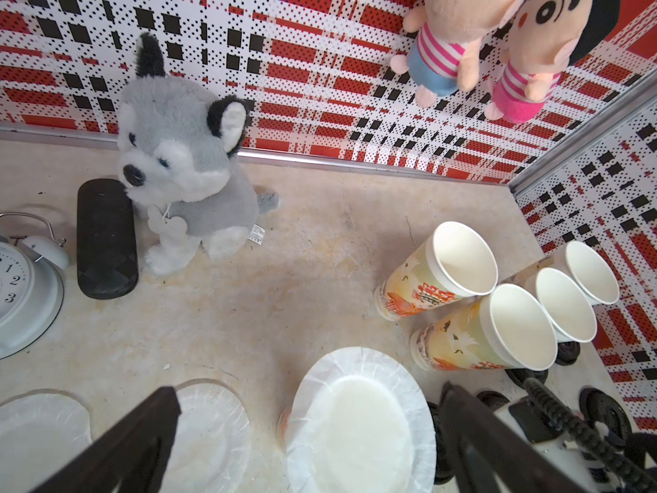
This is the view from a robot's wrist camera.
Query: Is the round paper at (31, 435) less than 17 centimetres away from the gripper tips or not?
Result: Nope
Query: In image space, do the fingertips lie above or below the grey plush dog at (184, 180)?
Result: Below
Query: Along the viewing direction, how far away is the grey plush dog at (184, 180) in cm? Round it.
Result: 27
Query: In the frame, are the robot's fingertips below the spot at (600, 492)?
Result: Nope
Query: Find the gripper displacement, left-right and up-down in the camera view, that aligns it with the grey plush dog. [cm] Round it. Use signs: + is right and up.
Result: [-12, 2]
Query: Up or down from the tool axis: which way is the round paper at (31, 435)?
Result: down
